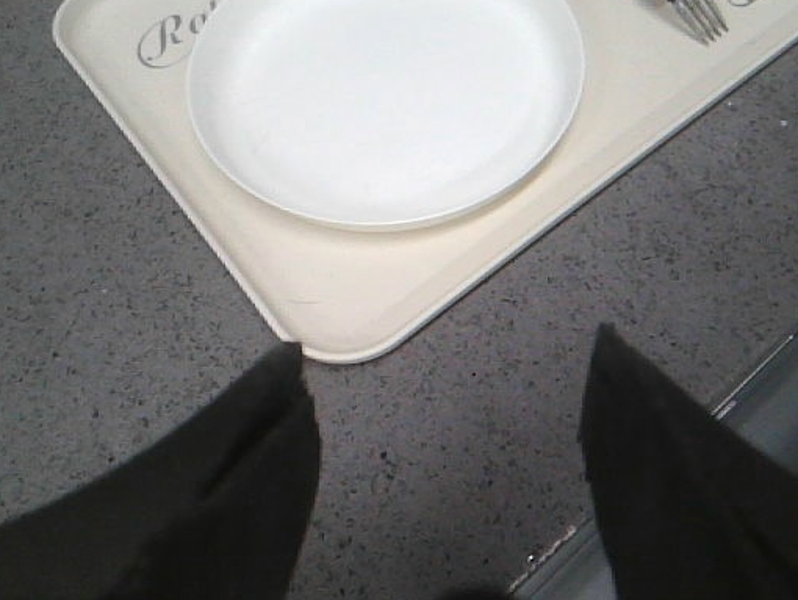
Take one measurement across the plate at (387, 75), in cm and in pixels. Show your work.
True span ≈ 18.3 cm
Edges: (188, 78), (582, 78)
Span in the image = 582 - 188 = 394 px
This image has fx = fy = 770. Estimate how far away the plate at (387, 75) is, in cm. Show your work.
Distance = focal length * true span / span in the image = 770 * 18.3 / 394 = 35.8 cm
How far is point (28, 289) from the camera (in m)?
0.322
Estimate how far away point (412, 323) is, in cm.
30.0
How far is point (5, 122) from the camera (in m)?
0.371
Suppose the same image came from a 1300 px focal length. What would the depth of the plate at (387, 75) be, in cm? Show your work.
Distance = focal length * true span / span in the image = 1300 * 18.3 / 394 = 60.4 cm
